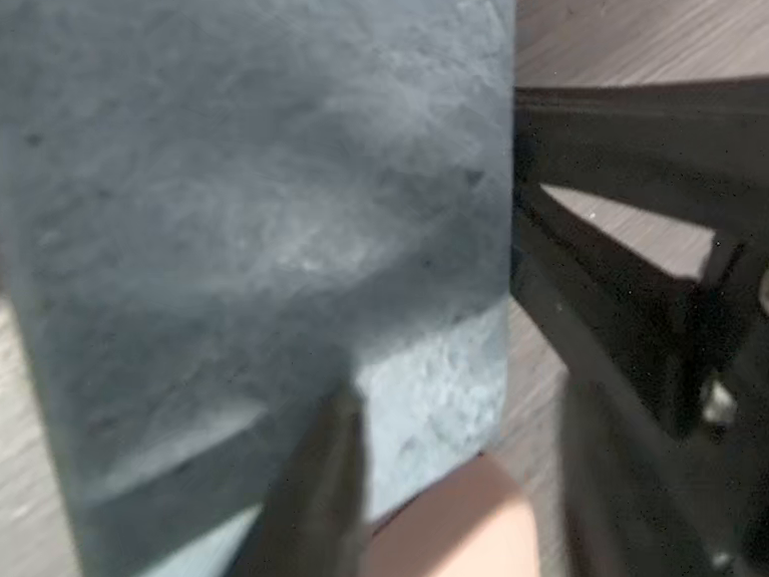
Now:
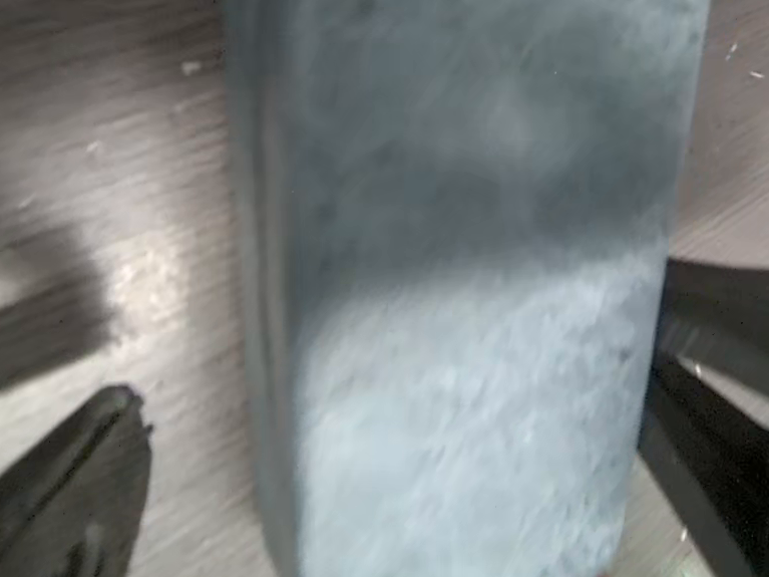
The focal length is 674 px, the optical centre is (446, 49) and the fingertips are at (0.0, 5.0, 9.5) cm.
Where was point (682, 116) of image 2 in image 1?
out of view
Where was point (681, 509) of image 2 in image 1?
[571, 361]
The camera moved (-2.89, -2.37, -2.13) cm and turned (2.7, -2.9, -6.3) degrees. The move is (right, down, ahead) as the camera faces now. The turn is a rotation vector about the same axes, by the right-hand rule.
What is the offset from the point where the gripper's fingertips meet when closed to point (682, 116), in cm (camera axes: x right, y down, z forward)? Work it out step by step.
Same point in image 1: out of view, so can't triangulate
Depth by eye ≈ 10.5 cm
Right of the camera = (x − centre x) × depth / focal length = (682 − 446) × 10.5 / 674 = 3.7 cm
Down from the camera = (y − centre y) × depth / focal length = (116 − 49) × 10.5 / 674 = 1.0 cm
Offset = (right, down, depth) − fingertips = (3.7, 1.0, 10.5) − (0.0, 5.0, 9.5) = (3.7, -4.0, 1.0) cm
Between the fingers? no
